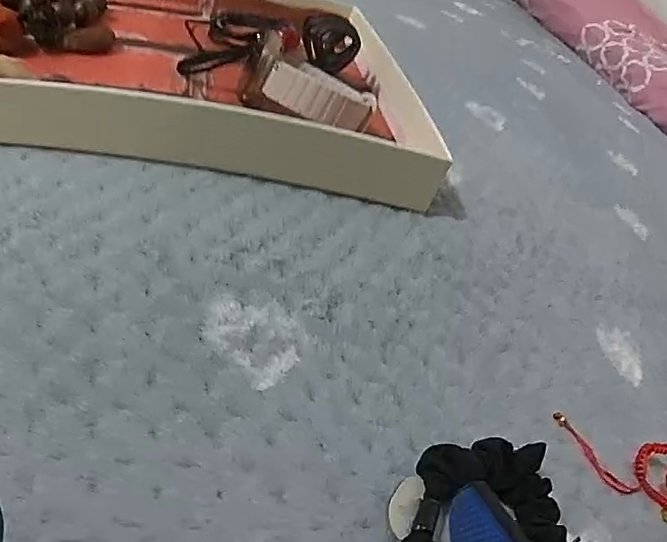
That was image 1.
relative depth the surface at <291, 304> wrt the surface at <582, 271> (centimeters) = -10.0
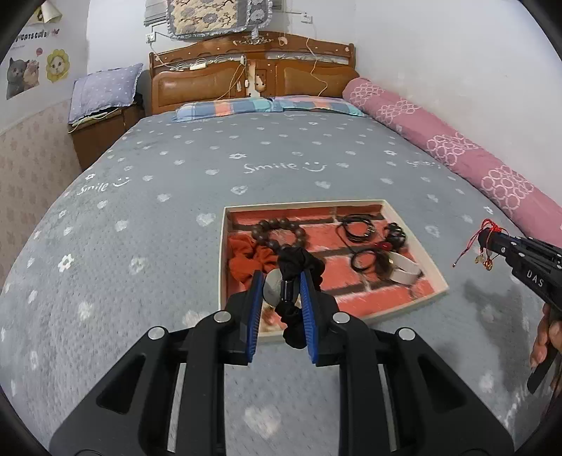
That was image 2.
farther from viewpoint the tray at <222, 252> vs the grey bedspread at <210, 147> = grey bedspread
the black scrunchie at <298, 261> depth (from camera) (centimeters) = 13.7
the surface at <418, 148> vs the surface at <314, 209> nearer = surface at <314, 209>
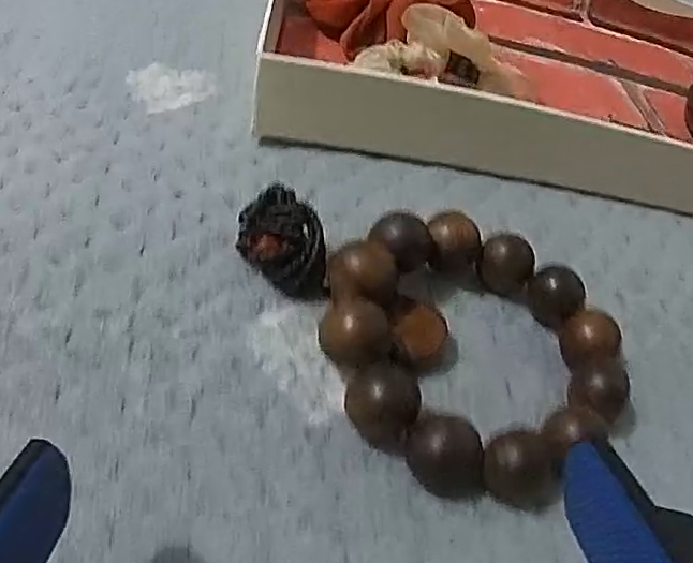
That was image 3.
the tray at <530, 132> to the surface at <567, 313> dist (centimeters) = 8.0
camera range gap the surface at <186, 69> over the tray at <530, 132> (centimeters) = 4.0
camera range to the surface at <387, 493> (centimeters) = 15.9
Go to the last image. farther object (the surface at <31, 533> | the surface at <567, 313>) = surface at <567, 313>
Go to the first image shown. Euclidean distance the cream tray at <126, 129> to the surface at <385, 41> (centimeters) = 33.5
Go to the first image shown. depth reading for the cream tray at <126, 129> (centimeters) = 22.2
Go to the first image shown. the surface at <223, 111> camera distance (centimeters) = 22.4
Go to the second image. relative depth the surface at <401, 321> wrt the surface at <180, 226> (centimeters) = -14.2
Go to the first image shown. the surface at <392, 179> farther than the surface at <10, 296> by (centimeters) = 10.4
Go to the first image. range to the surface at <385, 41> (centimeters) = 48.4
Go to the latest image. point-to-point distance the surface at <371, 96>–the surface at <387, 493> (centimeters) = 14.3
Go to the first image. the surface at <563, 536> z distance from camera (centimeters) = 15.5
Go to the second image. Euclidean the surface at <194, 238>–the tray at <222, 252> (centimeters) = 10.1
